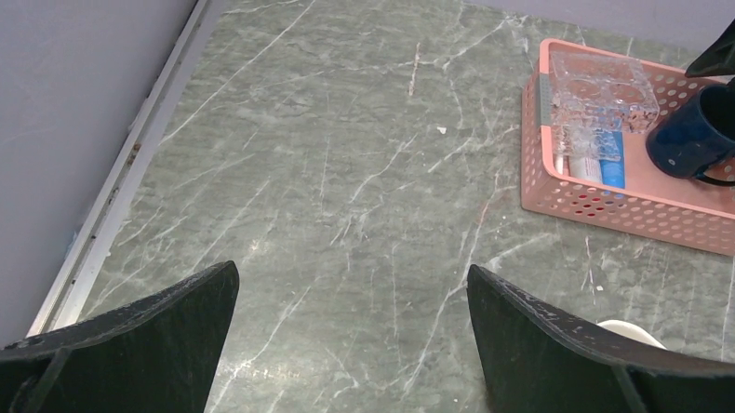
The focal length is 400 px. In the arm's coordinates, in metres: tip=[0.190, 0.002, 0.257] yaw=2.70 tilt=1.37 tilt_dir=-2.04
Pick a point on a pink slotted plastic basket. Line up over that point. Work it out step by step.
Pink slotted plastic basket: pixel (701, 216)
Going straight down, the gripper lands at: (320, 369)
Error right in the image ~ 0.379 m
Error up in the image ~ 0.149 m
Image right, in the arm's axes = (cos(yaw), sin(yaw)) = (cos(2.70), sin(2.70)) = (-0.904, 0.427)
Image up, in the arm's axes = (-sin(yaw), cos(yaw)) = (-0.427, -0.904)
Move = error right * image right + error up * image up = 0.379 * (-0.904, 0.427) + 0.149 * (-0.427, -0.904) = (-0.406, 0.027) m
Target = tip + move = (0.190, 0.002) + (-0.406, 0.027) = (-0.216, 0.029) m
Length of the move = sqrt((-0.406)**2 + 0.027**2) = 0.407 m
Lined up before moving (within 0.02 m)? 0.407 >= 0.02, so no
